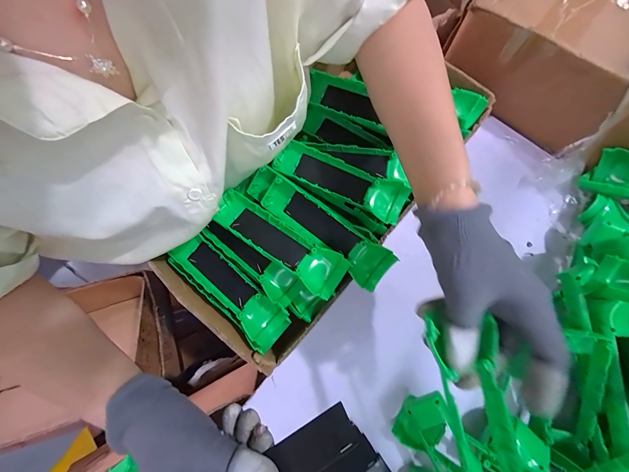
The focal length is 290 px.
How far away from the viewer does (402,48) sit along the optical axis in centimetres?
25.4

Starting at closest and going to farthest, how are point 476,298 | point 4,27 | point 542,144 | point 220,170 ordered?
point 4,27, point 476,298, point 220,170, point 542,144

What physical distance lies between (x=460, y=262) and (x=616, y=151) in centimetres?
34.0

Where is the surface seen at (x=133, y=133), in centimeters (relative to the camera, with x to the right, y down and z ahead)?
(-12.7, -7.1, 20.5)

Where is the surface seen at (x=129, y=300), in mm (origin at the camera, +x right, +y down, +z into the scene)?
(-357, 124, 568)

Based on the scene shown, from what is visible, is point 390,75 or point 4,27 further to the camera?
point 390,75

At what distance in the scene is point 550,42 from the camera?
1.071 feet

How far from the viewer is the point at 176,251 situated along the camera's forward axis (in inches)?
13.96

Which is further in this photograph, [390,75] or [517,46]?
[517,46]

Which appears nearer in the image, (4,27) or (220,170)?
(4,27)

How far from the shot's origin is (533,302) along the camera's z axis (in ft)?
0.628

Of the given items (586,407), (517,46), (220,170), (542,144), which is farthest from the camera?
(542,144)

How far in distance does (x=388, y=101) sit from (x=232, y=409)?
0.966 feet

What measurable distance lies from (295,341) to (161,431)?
161mm

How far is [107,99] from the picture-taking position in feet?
0.529

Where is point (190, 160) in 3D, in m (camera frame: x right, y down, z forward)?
(-0.099, -0.060, 0.235)

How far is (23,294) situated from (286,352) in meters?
0.254

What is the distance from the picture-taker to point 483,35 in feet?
1.185

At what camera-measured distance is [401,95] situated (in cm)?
25.4

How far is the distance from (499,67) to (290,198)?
1.060 feet

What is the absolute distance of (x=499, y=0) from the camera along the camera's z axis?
33.1 cm

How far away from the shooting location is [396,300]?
396 mm

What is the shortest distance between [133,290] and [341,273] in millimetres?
477
